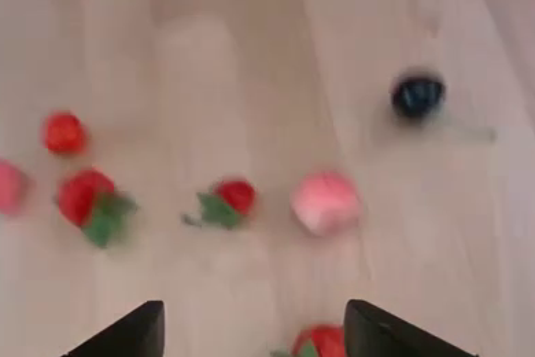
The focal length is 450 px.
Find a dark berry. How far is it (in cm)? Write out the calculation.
Pixel: (419, 95)
Opposite edges: (418, 74), (418, 122)
Span in pixels = 122 − 74 = 48 px
Physical span ≈ 2.3 cm
Distance from the camera = focal length × physical span ÷ span in pixels = 450 × 2.3 ÷ 48 = 21.6 cm
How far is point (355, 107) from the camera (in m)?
0.242
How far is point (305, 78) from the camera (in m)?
0.252
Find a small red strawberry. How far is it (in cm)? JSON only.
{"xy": [229, 199], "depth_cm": 21.9}
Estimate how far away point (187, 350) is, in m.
0.219
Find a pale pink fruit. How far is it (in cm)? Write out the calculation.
Pixel: (325, 202)
Opposite edges: (297, 217), (356, 188)
Span in pixels = √((356 − 297)² + (217 − 188)²) = 66 px
Physical span ≈ 3.0 cm
Distance from the camera = focal length × physical span ÷ span in pixels = 450 × 3.0 ÷ 66 = 20.5 cm
